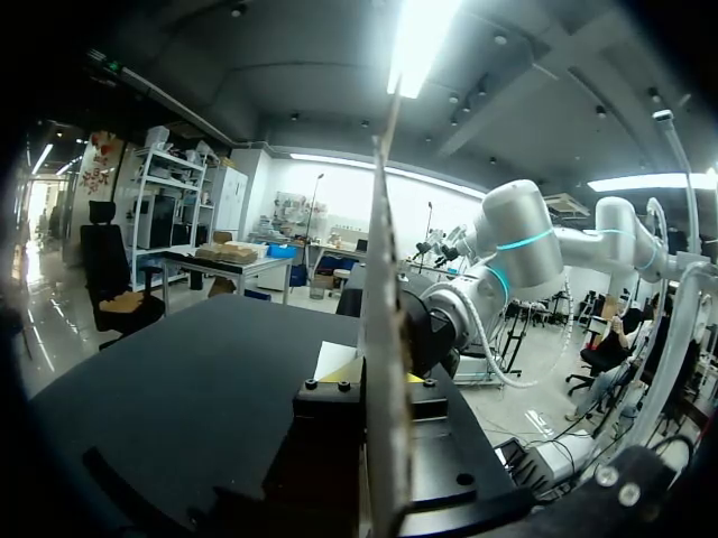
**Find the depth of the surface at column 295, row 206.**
468.7 cm.

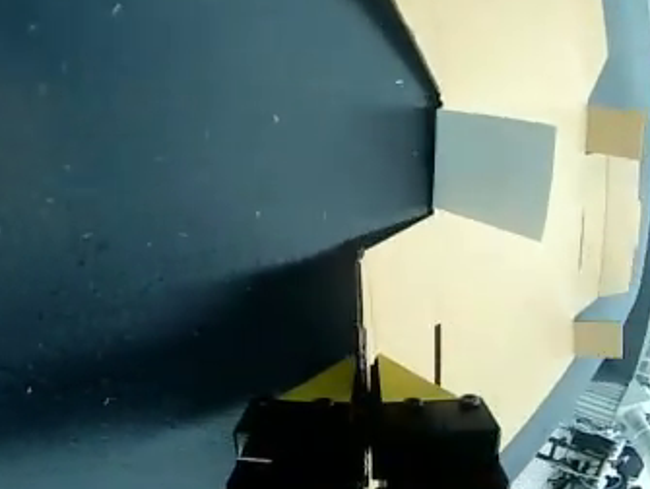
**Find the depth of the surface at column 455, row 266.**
15.6 cm.

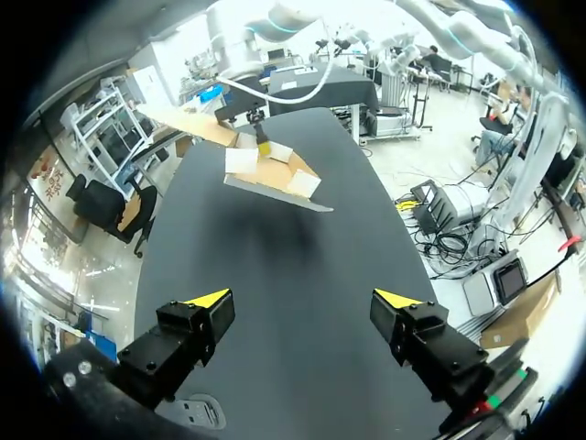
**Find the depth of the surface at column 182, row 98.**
306.1 cm.

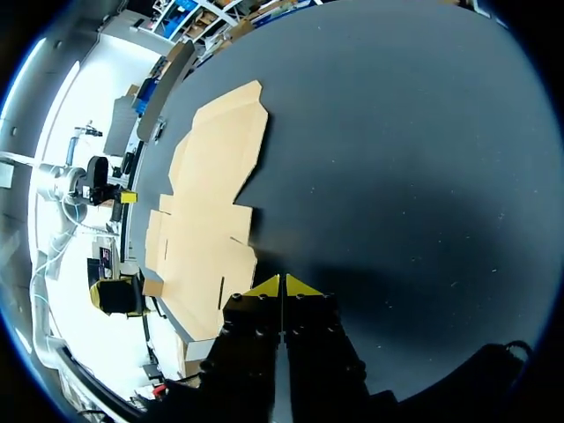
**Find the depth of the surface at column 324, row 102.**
15.4 cm.

